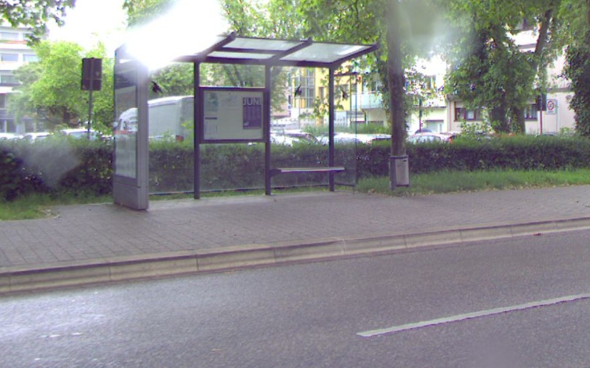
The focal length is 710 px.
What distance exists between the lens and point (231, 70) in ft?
154

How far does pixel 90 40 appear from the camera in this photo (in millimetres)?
73281

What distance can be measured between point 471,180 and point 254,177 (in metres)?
4.71

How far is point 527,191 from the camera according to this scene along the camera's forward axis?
13.7 meters

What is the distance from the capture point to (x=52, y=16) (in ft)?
53.5

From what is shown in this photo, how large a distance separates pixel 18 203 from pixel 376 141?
29.8 feet

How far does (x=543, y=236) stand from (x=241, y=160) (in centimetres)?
809

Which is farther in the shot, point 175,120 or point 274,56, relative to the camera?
point 175,120

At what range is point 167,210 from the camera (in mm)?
10851

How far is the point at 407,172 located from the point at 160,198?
18.8 ft

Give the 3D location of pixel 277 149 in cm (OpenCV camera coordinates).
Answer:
(-41, -77, 1627)

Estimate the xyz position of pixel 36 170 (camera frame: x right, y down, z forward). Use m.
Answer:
(-4.90, -0.27, 13.49)

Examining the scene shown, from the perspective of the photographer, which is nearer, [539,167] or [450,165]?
[539,167]

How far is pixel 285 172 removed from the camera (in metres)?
16.3

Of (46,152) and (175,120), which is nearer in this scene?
(46,152)

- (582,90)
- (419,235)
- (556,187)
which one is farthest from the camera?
(582,90)

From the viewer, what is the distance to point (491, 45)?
2555 cm

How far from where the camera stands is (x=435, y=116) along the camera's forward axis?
52429 mm

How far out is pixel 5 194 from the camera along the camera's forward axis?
521 inches

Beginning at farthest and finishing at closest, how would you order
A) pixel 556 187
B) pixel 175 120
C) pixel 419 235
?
1. pixel 175 120
2. pixel 556 187
3. pixel 419 235

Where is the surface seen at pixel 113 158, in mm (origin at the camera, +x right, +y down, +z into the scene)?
(-3628, -498, 14166)

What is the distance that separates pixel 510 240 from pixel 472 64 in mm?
18142

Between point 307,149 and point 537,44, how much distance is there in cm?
1587
